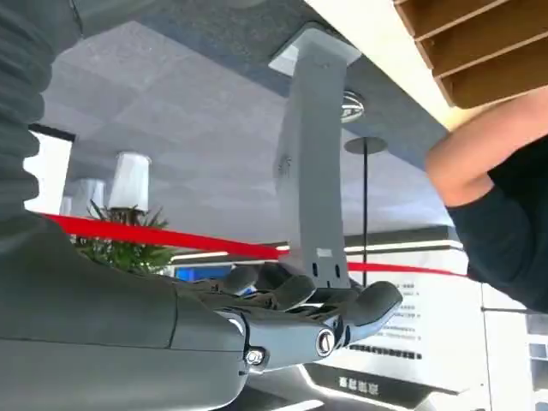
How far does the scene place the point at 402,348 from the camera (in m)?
4.869

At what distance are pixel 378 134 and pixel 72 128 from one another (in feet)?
6.695

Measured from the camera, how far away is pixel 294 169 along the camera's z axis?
1.400 m

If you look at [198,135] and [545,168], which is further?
[198,135]

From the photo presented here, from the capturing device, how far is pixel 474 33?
0.670ft

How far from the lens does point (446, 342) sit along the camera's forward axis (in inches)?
177.18

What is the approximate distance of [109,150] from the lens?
113.53 inches

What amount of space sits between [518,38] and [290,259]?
3.920 feet

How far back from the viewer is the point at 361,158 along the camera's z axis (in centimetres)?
279.2

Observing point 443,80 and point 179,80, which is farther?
point 179,80

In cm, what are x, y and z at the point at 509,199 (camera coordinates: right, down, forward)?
(41.9, -1.0, 64.3)

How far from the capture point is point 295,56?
1.608 meters

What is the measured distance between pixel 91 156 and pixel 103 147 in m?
0.271

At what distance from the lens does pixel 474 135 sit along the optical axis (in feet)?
1.676

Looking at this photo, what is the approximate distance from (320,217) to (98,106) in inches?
62.63

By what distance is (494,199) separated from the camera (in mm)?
629

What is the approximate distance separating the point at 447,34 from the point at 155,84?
1.934 meters

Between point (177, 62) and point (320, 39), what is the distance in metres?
0.692

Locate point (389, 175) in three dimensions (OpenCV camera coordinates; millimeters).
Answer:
(994, -262, 3164)

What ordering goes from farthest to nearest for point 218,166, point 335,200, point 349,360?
point 349,360 → point 218,166 → point 335,200

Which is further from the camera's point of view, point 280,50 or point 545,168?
point 280,50

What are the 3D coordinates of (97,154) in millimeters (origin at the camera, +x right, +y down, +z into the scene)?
(-1399, -404, 2974)

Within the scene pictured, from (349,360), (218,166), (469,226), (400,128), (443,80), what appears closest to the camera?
(443,80)
